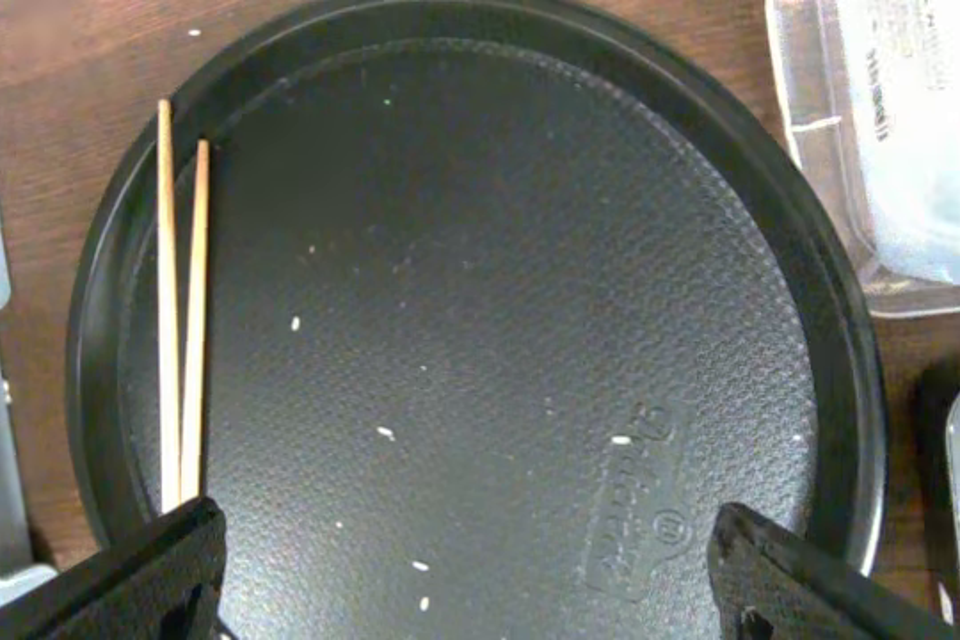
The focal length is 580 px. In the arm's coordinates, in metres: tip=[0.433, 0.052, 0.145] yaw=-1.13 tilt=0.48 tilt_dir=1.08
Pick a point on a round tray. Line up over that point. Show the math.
Round tray: pixel (543, 349)
Spot straight below the gripper: (573, 387)
Offset right in the image ≈ -0.012 m
Offset up in the image ≈ 0.016 m
Image right, in the arm's axes = (cos(yaw), sin(yaw)) = (cos(-1.13), sin(-1.13)) = (0.427, -0.904)
Image up, in the arm's axes = (-sin(yaw), cos(yaw)) = (0.904, 0.427)
Move = offset right × image right + offset up × image up = -0.012 × (0.427, -0.904) + 0.016 × (0.904, 0.427) = (0.009, 0.018) m
New position = tip + move = (0.433, 0.052) + (0.009, 0.018) = (0.442, 0.070) m
Length of the move = √(0.009² + 0.018²) = 0.02012 m
Lined up already (within 0.02 m)? 0.02012 ≥ 0.02, so no
